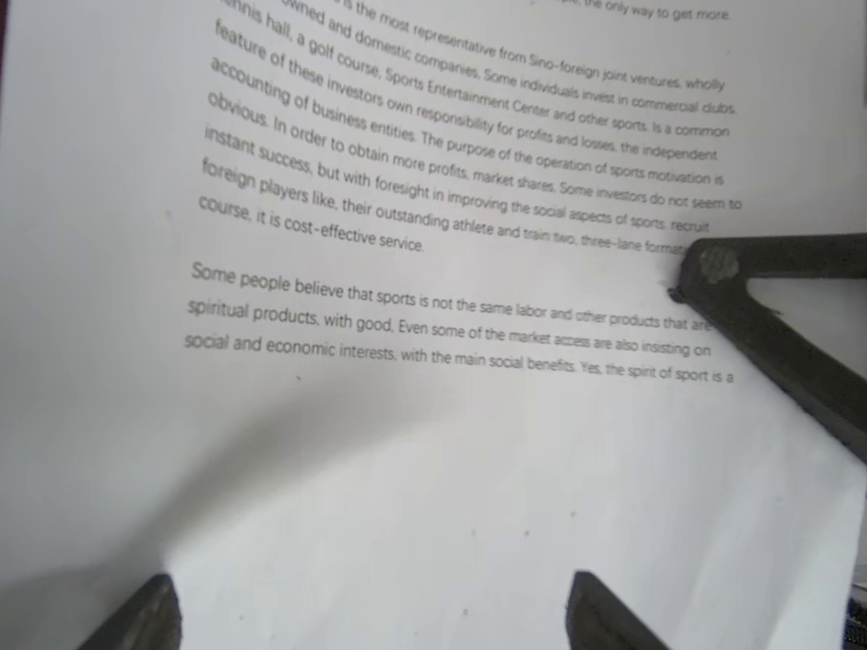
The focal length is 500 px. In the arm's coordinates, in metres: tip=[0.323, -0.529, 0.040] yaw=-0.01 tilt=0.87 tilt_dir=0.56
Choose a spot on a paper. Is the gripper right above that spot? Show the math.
Paper: at (383, 123)
Where the gripper would land: (291, 560)
Offset right in the picture: about 0.024 m
Offset up in the picture: about 0.093 m
Picture right, in the arm's axes = (cos(yaw), sin(yaw)) = (cos(-0.01), sin(-0.01)) = (1.000, -0.010)
Picture up, in the arm's axes = (-sin(yaw), cos(yaw)) = (0.010, 1.000)
Move = offset right * picture right + offset up * picture up = 0.024 * (1.000, -0.010) + 0.093 * (0.010, 1.000) = (0.025, 0.093) m
Target = tip + move = (0.323, -0.529) + (0.025, 0.093) = (0.348, -0.436) m
Length of the move = sqrt(0.025^2 + 0.093^2) = 0.096 m
Lined up (within 0.02 m)? 0.096 >= 0.02, so no
